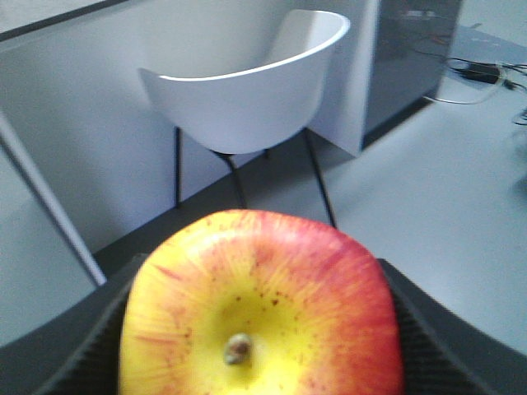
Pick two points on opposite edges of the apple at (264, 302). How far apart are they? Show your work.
Physical size ~ 5.9 cm
Opposite edges: (128, 302), (392, 302)
Size in pixels = 392 - 128 = 264 px
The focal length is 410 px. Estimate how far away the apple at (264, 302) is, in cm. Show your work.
Distance = focal length * physical size / size in pixels = 410 * 5.9 / 264 = 9.2 cm
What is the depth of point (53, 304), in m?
1.35
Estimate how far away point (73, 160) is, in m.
1.17
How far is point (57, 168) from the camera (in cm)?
115.7
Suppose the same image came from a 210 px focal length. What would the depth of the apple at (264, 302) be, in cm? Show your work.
Distance = focal length * physical size / size in pixels = 210 * 5.9 / 264 = 4.7 cm
